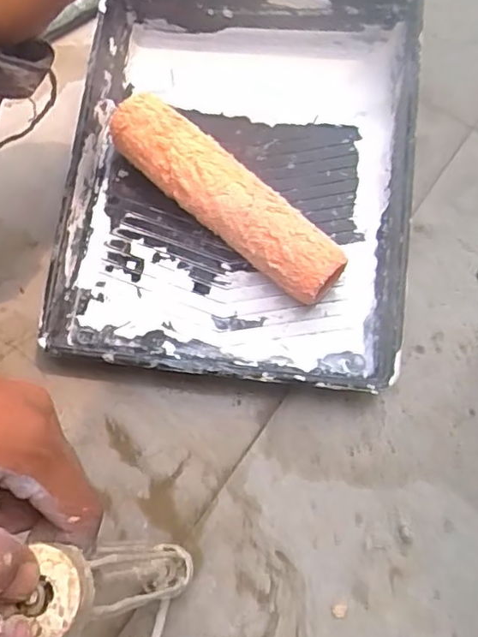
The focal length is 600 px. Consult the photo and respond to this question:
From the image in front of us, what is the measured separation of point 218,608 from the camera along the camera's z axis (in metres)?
0.43

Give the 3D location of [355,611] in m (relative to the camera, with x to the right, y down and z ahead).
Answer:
(0.084, 0.212, 0.434)

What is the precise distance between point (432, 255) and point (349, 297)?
0.09 meters

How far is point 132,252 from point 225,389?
0.465 ft

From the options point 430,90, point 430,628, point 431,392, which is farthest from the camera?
point 430,90

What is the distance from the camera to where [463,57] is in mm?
600

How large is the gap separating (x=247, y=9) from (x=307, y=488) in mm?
434

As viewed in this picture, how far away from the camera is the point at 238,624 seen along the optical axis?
0.43 metres

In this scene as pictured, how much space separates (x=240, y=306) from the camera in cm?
49.0

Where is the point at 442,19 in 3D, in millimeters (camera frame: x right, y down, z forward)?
(211, -311, 621)

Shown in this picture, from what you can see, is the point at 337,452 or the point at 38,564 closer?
the point at 38,564

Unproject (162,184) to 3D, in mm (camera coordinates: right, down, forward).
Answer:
(-63, -110, 491)

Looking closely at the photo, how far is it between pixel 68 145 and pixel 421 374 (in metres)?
0.39

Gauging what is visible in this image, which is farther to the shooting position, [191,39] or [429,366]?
[191,39]

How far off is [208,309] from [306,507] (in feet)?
0.57

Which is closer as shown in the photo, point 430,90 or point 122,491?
point 122,491

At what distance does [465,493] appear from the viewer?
0.46 m

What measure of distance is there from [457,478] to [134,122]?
382 mm

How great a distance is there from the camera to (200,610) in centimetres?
43.6

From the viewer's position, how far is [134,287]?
0.50 meters

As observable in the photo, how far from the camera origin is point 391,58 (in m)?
0.59

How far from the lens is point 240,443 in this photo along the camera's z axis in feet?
1.57

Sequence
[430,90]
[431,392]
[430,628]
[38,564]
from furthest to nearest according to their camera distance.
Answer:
[430,90]
[431,392]
[430,628]
[38,564]
